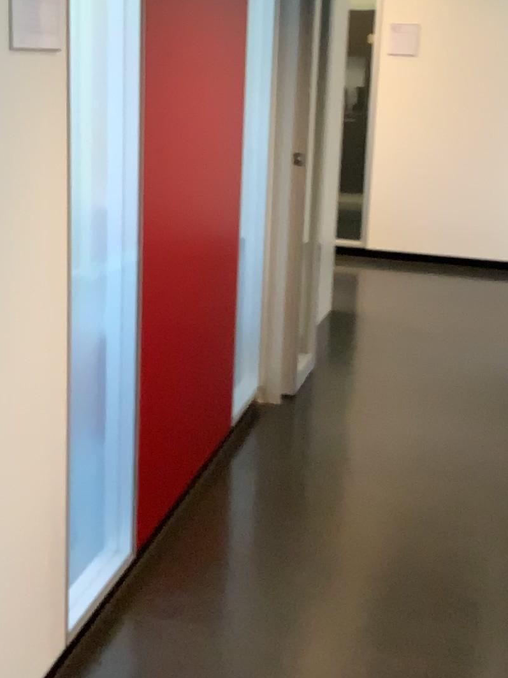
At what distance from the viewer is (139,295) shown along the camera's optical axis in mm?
2851

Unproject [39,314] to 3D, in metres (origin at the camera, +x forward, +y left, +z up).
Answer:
(2.21, 0.45, 0.05)

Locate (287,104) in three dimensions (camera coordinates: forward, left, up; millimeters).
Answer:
(4167, -138, 965)

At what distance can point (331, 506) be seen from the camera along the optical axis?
3.51 m

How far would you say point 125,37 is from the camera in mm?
2639

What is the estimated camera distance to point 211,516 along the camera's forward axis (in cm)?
342

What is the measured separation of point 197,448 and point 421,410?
1236 mm

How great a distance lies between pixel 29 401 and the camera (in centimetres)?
221

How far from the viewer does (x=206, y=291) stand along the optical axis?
3489 millimetres

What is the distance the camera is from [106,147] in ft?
8.57

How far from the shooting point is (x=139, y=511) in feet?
10.1

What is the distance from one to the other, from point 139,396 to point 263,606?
0.68 metres

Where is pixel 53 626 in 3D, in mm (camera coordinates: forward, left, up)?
(2533, 475, -681)

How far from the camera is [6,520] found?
2180 millimetres
